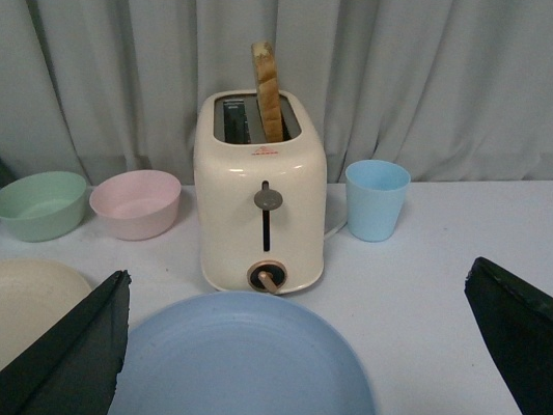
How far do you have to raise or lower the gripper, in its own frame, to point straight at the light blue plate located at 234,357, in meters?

The gripper should go 0.260 m down.

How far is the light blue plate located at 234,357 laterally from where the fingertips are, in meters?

Best guess: 0.021 m left.

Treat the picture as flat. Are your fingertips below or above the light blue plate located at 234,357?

The fingertips appear above the light blue plate located at 234,357 in the picture.

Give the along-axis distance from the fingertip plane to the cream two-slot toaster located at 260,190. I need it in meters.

Close to 0.234 m.

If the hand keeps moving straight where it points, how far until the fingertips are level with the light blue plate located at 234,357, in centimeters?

Approx. 17.0 cm.

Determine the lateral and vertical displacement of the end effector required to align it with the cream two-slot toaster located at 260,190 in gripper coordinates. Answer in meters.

Shift 0.002 m right and 0.120 m down.

